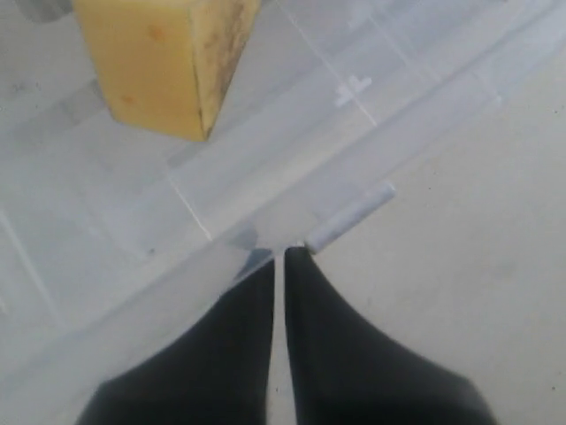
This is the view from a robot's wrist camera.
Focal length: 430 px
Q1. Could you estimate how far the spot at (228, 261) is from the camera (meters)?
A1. It's about 0.305 m away.

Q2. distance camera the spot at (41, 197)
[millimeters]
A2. 333 mm or so.

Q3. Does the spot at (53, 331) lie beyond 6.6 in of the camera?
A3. yes

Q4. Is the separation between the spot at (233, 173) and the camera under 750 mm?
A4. yes

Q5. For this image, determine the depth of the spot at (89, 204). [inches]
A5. Depth: 12.9 in.

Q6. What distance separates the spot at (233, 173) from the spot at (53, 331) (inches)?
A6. That's roughly 6.4 in.

